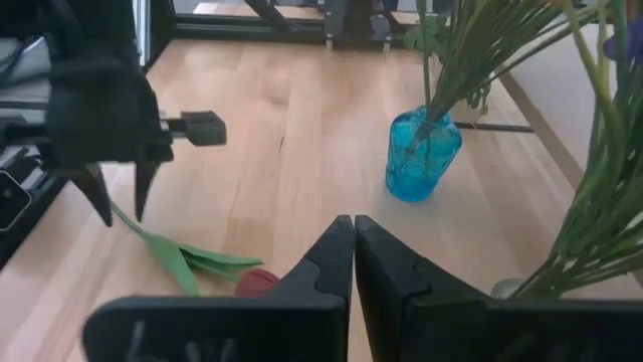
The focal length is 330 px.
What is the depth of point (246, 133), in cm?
42.0
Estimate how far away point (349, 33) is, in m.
0.59
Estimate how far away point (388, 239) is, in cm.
8.6
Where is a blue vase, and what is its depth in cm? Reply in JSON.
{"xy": [418, 165], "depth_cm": 32.3}
